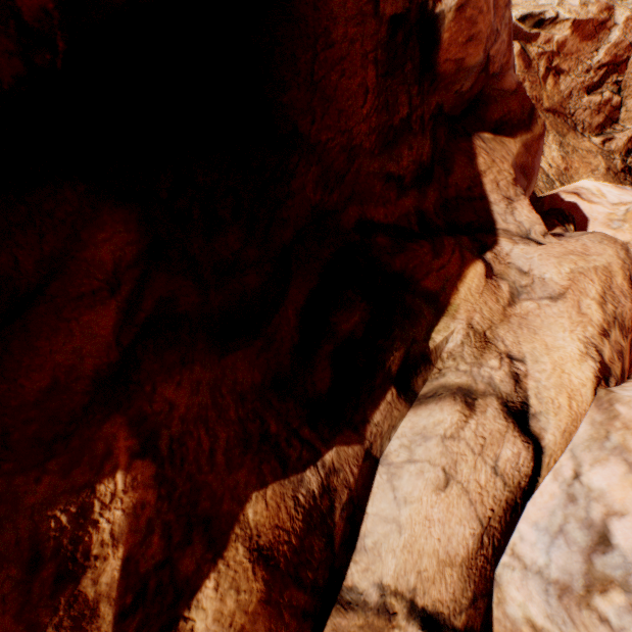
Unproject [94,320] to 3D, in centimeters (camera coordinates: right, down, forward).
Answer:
(-171, 3, 252)

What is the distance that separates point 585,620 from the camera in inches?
110

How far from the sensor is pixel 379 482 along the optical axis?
12.5ft

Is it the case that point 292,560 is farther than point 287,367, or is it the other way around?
point 287,367

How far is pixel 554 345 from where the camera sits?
454cm

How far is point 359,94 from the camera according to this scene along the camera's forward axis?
4.74m

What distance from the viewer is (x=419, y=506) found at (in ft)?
11.3

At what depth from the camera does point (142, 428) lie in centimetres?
246

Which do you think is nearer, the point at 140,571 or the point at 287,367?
the point at 140,571

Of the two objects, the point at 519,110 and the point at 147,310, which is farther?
the point at 519,110

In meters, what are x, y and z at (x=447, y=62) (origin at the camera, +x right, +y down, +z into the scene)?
(2.23, -4.29, 5.53)

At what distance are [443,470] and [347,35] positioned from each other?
5700 millimetres

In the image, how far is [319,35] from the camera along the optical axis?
4319 mm

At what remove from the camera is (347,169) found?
497 centimetres

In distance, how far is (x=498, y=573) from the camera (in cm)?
355

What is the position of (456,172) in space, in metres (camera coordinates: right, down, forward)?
(2.61, -2.66, 6.04)

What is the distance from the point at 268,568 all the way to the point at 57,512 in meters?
1.64

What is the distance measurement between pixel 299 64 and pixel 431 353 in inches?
164

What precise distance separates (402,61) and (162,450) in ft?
20.4

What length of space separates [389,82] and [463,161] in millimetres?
2038

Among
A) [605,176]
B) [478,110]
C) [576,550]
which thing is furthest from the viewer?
[605,176]

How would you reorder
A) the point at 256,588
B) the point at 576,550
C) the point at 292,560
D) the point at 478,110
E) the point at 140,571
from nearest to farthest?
1. the point at 140,571
2. the point at 256,588
3. the point at 292,560
4. the point at 576,550
5. the point at 478,110

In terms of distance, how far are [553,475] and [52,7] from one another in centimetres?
635
